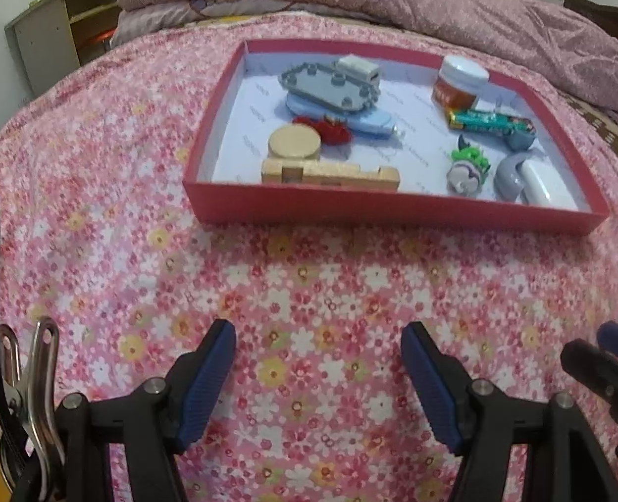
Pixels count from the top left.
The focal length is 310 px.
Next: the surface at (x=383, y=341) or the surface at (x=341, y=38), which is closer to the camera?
the surface at (x=383, y=341)
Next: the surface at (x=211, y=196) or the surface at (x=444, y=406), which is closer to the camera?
the surface at (x=444, y=406)
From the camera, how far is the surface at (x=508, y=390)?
around 116 mm
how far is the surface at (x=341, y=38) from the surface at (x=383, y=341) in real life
around 389 mm
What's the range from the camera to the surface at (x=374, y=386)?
around 119 mm
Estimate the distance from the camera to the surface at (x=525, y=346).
around 126 mm
